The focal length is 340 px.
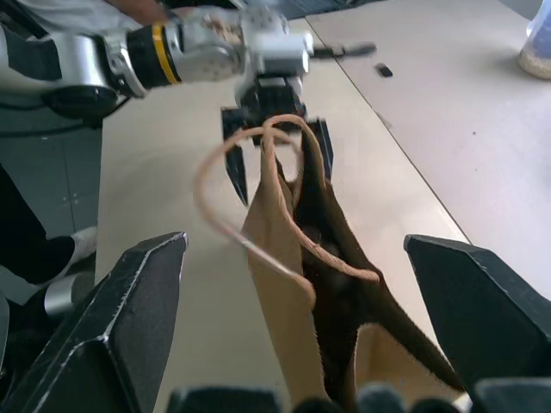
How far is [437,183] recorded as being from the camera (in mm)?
398

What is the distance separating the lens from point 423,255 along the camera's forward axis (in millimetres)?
95

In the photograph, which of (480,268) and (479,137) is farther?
(479,137)

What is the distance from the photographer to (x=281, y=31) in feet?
0.986

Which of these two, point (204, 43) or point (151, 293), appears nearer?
point (151, 293)

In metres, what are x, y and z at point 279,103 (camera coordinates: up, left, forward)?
(0.089, -0.007, 0.292)

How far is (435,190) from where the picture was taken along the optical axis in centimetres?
39.2

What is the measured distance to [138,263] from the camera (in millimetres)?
74

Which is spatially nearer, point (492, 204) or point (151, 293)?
point (151, 293)

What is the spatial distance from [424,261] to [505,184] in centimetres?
37.9

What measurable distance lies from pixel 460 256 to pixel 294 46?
0.245 m

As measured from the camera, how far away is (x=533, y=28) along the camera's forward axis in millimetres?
497

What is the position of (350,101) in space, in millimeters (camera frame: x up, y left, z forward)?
(154, -115, 494)

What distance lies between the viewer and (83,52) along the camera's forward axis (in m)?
0.316

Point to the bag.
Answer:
(332,274)

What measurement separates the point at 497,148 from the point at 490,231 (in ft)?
0.443

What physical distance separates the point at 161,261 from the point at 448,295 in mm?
70

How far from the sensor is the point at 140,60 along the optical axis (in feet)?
1.093
